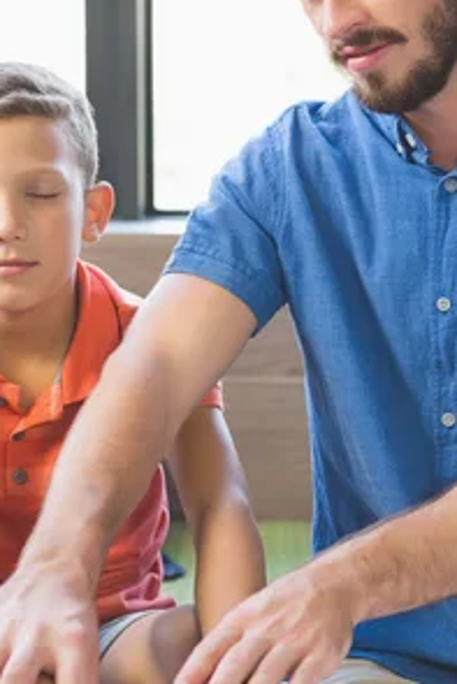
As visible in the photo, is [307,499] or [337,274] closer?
[337,274]

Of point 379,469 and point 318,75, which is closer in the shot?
point 379,469

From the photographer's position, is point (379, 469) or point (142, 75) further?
point (142, 75)

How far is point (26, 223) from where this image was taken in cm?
159

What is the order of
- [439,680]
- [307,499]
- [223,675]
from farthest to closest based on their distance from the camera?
1. [307,499]
2. [439,680]
3. [223,675]

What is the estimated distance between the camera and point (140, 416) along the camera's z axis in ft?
4.52

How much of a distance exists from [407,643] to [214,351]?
33cm

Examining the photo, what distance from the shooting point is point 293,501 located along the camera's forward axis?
272 centimetres

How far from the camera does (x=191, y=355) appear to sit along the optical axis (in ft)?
4.89

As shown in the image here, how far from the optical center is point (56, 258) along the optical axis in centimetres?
160

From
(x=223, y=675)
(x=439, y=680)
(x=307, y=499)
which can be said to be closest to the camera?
(x=223, y=675)

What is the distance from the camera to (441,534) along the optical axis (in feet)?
3.99

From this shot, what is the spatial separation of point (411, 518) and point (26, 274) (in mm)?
540

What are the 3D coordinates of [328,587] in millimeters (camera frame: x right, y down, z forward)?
(69, 170, 1109)

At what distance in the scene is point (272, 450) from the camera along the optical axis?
2712 mm

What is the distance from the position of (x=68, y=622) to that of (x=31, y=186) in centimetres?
65

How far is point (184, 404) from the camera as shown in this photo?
1.46 metres

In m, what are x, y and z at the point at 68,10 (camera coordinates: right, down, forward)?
(-0.31, -0.64, 3.06)

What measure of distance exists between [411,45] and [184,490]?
0.47 meters

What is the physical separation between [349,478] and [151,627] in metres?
0.29

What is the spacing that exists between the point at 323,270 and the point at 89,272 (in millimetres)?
288

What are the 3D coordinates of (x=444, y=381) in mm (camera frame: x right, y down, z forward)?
(204, 37, 1499)

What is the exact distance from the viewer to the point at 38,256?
1586mm
